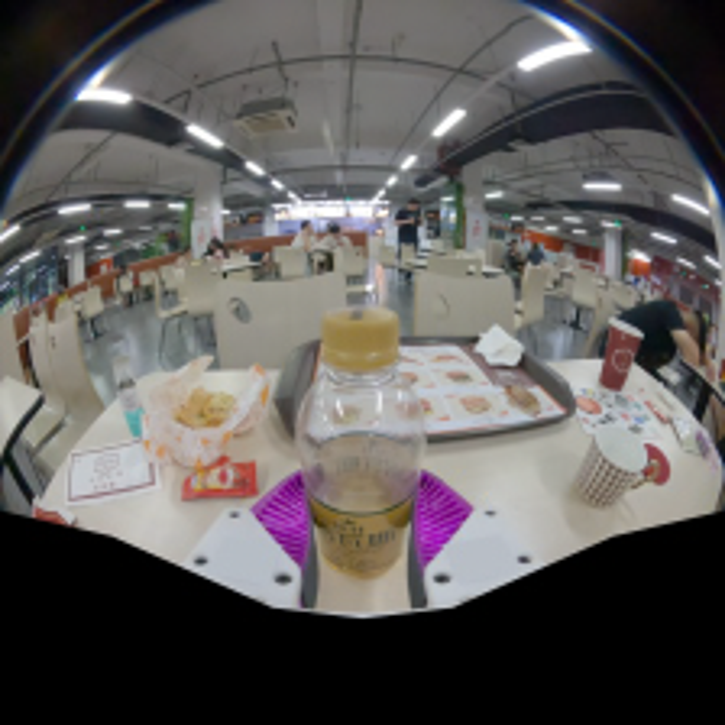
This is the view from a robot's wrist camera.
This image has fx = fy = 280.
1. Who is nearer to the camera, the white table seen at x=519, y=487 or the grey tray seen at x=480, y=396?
The white table.
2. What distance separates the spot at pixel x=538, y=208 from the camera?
About 19.5 feet.
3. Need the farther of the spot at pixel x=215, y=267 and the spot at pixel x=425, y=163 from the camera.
The spot at pixel x=425, y=163.
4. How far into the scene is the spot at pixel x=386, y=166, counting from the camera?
About 20.1 feet.
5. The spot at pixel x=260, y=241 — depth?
About 19.6 feet.
